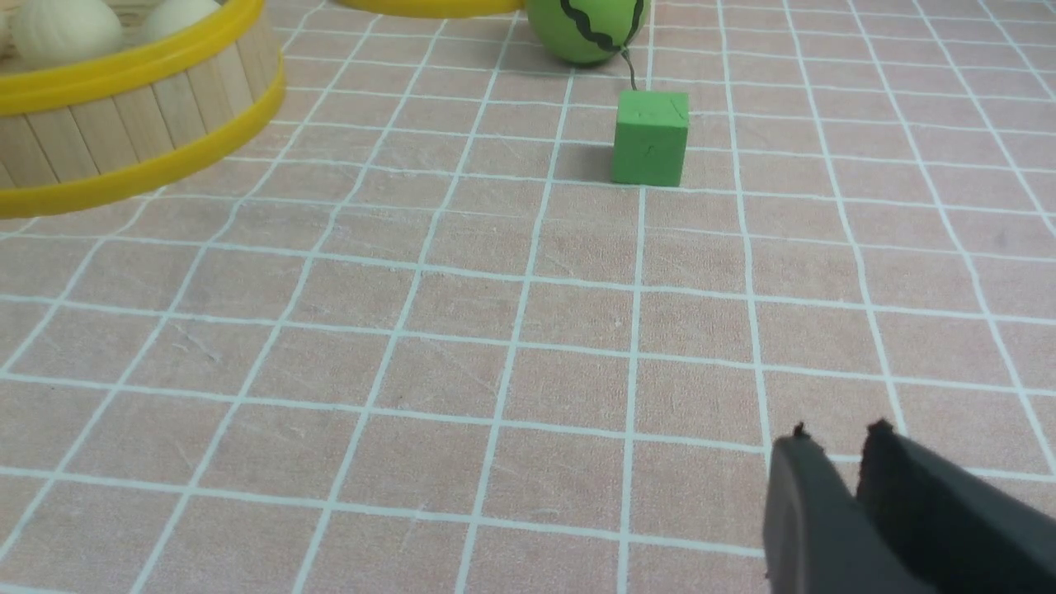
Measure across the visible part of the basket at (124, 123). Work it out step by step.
Actual size ≈ 6.8 cm
Opposite edges: (122, 52), (152, 190)
Size in pixels = √((152 - 122)² + (190 - 52)²) = 141 px
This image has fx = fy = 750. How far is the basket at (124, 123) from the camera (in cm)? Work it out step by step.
Distance = focal length × actual size / size in pixels = 750 × 6.8 / 141 = 36.2 cm
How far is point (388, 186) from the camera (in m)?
0.384
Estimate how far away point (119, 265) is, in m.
0.341
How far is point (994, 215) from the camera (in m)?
0.360
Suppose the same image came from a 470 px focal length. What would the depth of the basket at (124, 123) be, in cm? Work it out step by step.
Distance = focal length × actual size / size in pixels = 470 × 6.8 / 141 = 22.7 cm
